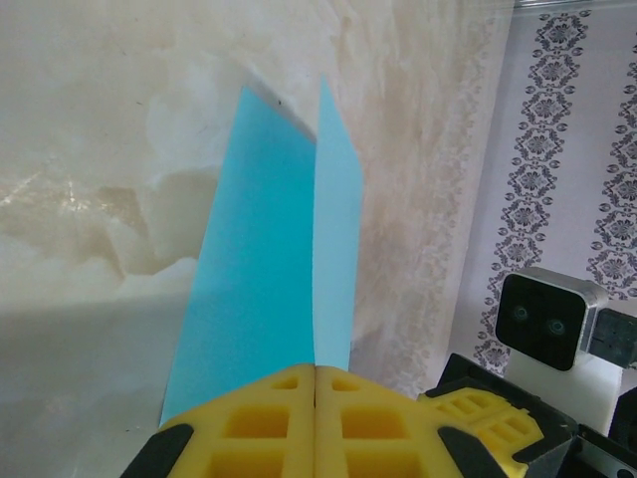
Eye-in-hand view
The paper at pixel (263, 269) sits 0.14 meters from the camera.
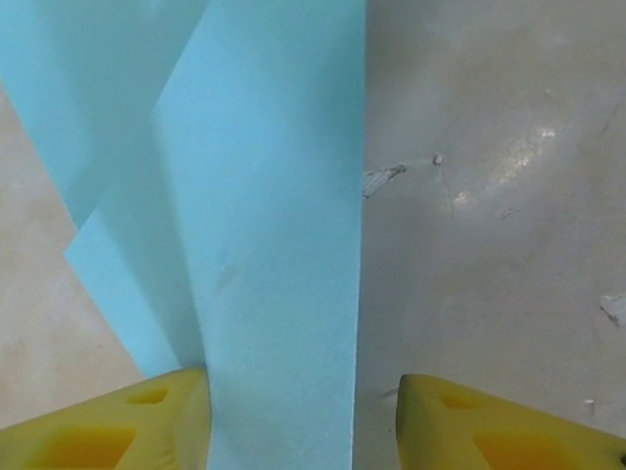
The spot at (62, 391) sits 0.12 meters from the camera.
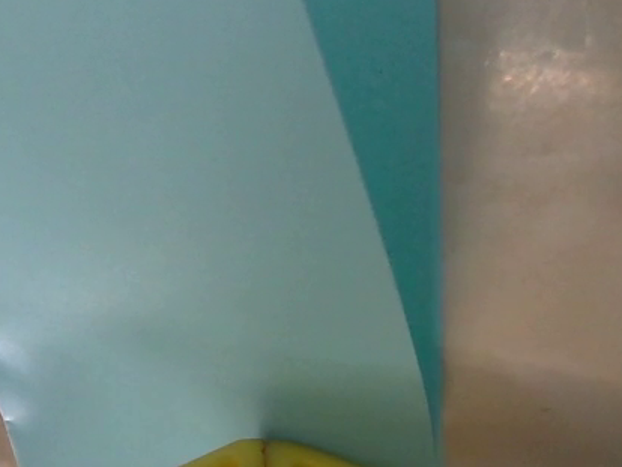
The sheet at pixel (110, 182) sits 0.09 meters from the camera.
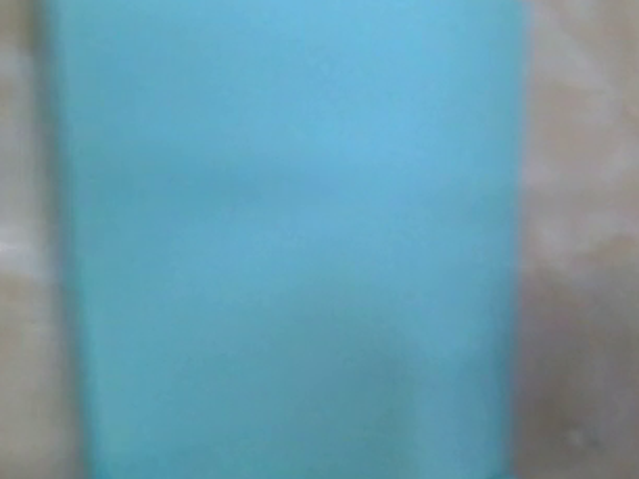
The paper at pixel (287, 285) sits 0.14 meters from the camera.
